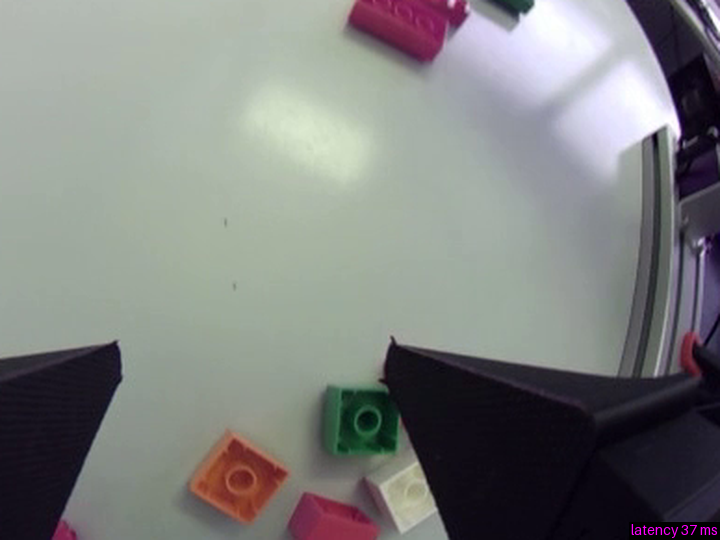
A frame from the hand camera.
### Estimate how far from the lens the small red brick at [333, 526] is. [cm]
About 15.8 centimetres.

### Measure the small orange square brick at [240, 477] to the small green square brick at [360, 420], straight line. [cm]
About 6.0 centimetres apart.

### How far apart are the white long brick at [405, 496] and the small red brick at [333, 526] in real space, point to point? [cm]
Best guess: 4.1 centimetres.

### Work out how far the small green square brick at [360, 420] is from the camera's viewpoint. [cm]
It's roughly 18.8 centimetres from the lens.

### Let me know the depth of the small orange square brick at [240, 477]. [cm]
16.1 centimetres from the camera.

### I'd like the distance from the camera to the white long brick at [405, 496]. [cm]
The white long brick at [405, 496] sits about 18.3 centimetres away.

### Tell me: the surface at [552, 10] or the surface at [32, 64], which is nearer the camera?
The surface at [32, 64] is in front.

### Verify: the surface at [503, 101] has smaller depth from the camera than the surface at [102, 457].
No

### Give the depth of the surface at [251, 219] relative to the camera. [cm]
Looks like 20.1 centimetres.

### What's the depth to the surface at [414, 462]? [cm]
The camera is 18.9 centimetres from the surface at [414, 462].

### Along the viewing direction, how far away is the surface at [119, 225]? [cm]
Its depth is about 17.6 centimetres.

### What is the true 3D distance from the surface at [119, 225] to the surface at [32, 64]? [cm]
It's about 12.5 centimetres.

